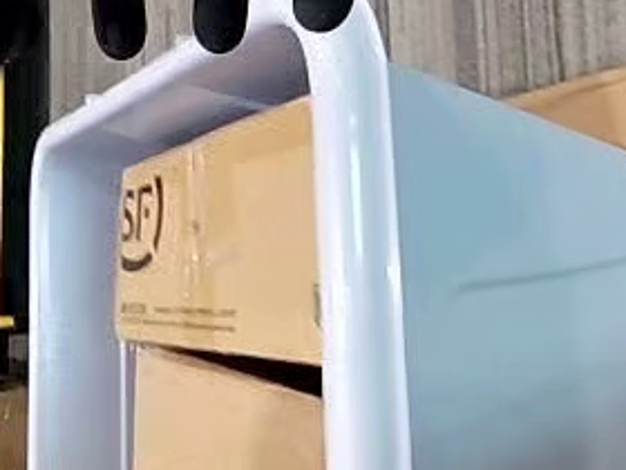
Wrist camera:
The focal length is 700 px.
<question>Please tell me whether pixel (537, 213) or pixel (153, 390) is farther from the camera.</question>
<answer>pixel (153, 390)</answer>
<question>Which one is deeper in the image, pixel (137, 222) or pixel (291, 126)?</question>
<answer>pixel (137, 222)</answer>
<question>Tell which is farther away: pixel (220, 162) or pixel (130, 254).</question>
<answer>pixel (130, 254)</answer>
<question>the depth at pixel (537, 296)?</question>
<answer>33.3 centimeters</answer>
